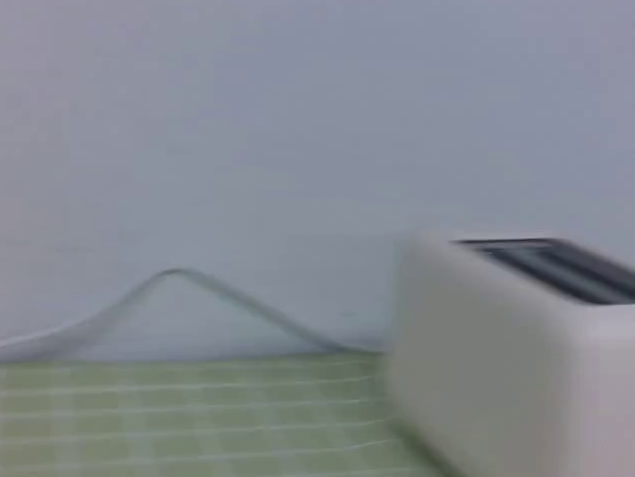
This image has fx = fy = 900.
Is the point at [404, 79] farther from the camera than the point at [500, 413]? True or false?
true

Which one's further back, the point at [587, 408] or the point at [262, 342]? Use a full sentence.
Depth comparison of the point at [587, 408] and the point at [262, 342]: the farther is the point at [262, 342].

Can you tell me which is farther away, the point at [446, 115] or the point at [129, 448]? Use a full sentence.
Of the point at [446, 115] and the point at [129, 448], the one with the larger depth is the point at [446, 115].

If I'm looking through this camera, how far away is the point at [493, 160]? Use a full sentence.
The distance from the camera to the point at [493, 160] is 823 millimeters.

